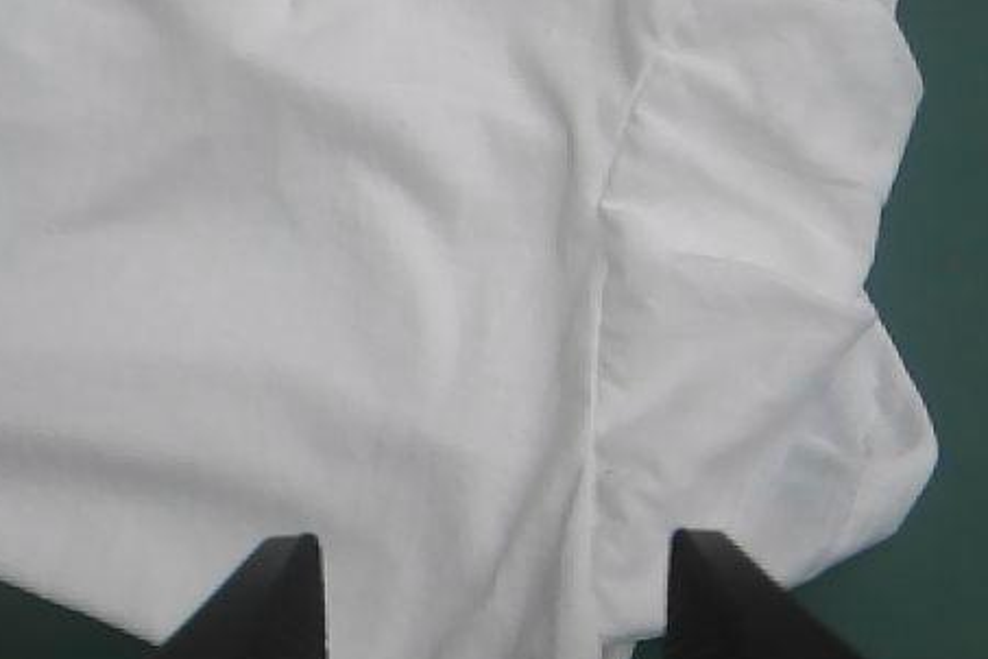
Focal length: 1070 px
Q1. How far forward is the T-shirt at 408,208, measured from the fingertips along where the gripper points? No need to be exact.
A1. approx. 227 millimeters

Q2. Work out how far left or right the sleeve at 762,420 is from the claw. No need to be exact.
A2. 81 millimeters to the right

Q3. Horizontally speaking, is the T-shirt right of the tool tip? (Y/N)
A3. N

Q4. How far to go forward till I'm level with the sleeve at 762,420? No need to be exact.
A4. approx. 177 millimeters

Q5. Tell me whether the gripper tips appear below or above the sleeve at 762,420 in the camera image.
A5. below

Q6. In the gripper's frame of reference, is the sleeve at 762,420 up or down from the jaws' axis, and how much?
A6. 61 millimeters down

